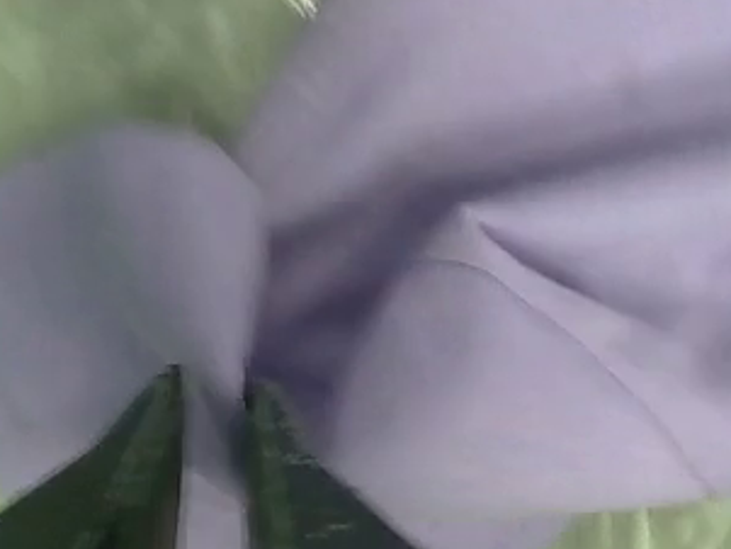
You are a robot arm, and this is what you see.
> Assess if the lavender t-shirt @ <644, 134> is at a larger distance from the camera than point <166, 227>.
Yes.
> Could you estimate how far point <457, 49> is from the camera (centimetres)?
Around 21.5 cm.
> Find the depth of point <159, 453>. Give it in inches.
About 4.3 in from the camera.
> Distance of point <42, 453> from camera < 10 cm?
No.
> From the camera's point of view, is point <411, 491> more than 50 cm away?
No.
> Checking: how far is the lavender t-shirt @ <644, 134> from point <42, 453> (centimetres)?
I get 15.6 cm.
